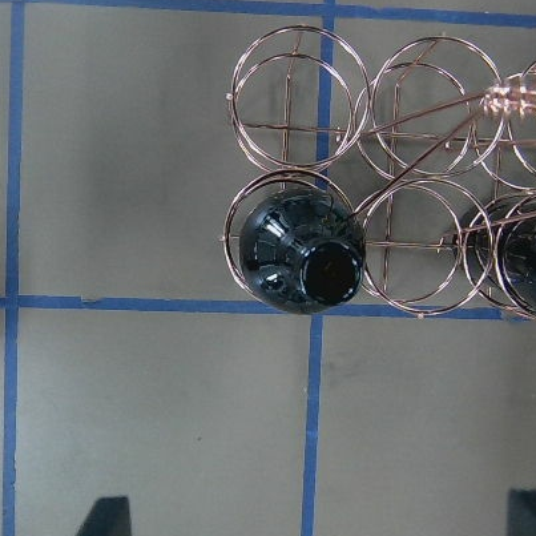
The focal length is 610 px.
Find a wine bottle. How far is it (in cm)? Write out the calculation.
Pixel: (282, 232)
Edges: (301, 188), (301, 313)
Apparent size = 313 - 188 = 125 px
Actual size ~ 6.9 cm
Distance from the camera = focal length * actual size / apparent size = 610 * 6.9 / 125 = 33.7 cm
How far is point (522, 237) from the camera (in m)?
0.372
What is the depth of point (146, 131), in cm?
48.3
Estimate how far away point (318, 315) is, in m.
0.499
